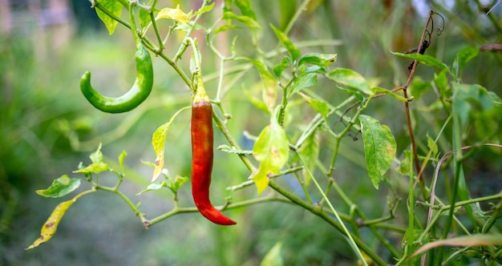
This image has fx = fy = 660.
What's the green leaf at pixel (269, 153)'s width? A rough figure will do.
A grasp on the green leaf at pixel (269, 153) requires a jaw opening of about 2 centimetres.

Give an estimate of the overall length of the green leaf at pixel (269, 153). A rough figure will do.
The longest measurement of the green leaf at pixel (269, 153) is around 6 centimetres.

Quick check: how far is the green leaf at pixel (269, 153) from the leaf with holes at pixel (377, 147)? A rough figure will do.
The green leaf at pixel (269, 153) and the leaf with holes at pixel (377, 147) sit about 11 centimetres from each other.

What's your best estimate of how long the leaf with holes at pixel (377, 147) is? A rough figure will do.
End to end, the leaf with holes at pixel (377, 147) spans about 5 centimetres.

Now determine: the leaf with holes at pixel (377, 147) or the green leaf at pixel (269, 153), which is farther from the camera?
As for the leaf with holes at pixel (377, 147) and the green leaf at pixel (269, 153), the farther away is the leaf with holes.

